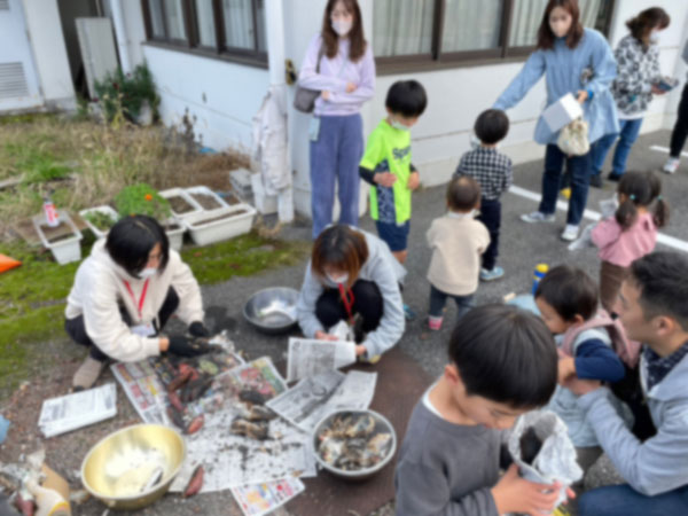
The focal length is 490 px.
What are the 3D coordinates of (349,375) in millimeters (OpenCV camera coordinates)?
(31, 701, 2900)

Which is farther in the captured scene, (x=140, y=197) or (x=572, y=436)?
(x=140, y=197)

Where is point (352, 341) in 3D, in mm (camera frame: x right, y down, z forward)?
(52, 505, 2953)

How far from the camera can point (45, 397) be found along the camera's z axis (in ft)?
9.37

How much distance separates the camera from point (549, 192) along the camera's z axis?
4.84 m

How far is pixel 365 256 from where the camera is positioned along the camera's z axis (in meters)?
2.71

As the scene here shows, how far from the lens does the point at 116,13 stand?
7926mm

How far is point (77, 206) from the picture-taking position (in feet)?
16.1

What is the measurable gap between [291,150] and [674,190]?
175 inches

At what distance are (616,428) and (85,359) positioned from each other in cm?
301

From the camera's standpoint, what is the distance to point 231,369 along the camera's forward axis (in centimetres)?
298

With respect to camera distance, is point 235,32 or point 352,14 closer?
point 352,14

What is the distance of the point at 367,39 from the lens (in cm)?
436

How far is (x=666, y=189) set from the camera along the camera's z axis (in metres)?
5.68

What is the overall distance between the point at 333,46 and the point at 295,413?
9.35 feet

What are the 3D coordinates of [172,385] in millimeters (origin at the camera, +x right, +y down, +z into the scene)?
(-990, 739, 2809)

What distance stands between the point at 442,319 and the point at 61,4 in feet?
35.5

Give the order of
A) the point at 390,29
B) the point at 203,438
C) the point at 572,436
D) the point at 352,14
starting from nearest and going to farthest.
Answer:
1. the point at 572,436
2. the point at 203,438
3. the point at 352,14
4. the point at 390,29

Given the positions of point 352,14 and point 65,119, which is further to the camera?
point 65,119

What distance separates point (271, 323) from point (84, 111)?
6788 mm

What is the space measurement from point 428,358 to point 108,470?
1.91 meters

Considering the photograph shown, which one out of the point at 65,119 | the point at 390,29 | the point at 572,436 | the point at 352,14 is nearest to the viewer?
the point at 572,436

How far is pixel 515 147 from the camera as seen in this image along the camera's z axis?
6480 millimetres
